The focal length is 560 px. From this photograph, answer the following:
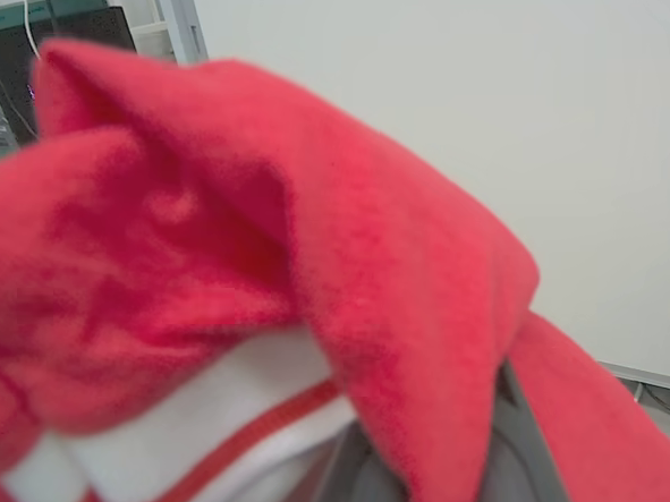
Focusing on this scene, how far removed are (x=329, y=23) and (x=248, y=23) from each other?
0.12 m

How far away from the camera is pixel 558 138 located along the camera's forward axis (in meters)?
0.59

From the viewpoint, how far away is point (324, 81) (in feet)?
2.41

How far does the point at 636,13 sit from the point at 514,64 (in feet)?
0.43

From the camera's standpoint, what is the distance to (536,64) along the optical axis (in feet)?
1.86

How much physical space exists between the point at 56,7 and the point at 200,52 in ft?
4.10

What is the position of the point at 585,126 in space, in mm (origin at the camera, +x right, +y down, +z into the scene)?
(266, -136, 564)

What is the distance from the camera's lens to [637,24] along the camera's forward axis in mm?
492

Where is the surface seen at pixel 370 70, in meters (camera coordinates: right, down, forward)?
(0.044, -0.217, 0.689)

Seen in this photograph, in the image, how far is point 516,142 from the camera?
2.034 ft

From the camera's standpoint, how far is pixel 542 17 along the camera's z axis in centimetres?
54.1

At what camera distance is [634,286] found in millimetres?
613

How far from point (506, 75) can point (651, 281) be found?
29.3 centimetres

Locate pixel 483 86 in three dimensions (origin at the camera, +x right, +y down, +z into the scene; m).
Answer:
(0.164, -0.184, 0.612)

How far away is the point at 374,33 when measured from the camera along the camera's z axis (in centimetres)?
66.2

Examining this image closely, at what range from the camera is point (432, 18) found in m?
0.61
